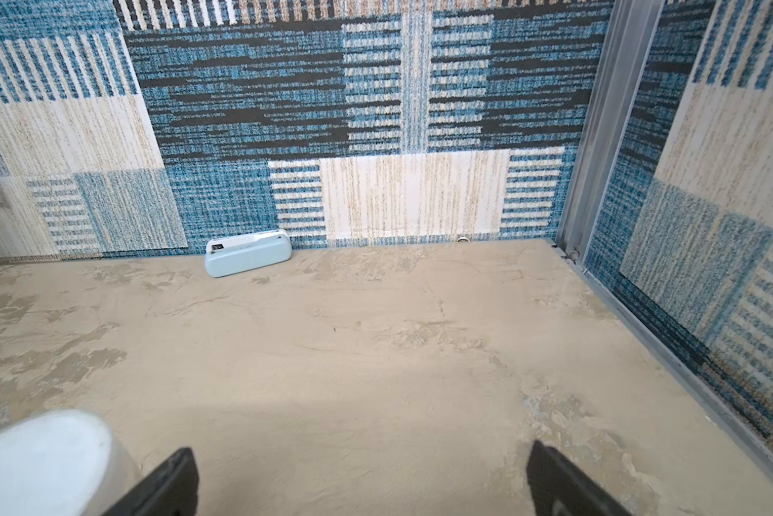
Should the white-lidded jar go left or right if it is to be horizontally centred in this photo?
right
Is the white-lidded jar down or up from the pale blue stapler as it appears in the image?
down
which way should the gripper go, right or left, to give the pale blue stapler more room?
right
From where the camera sits, is the white-lidded jar farther or closer than the pale blue stapler?
closer
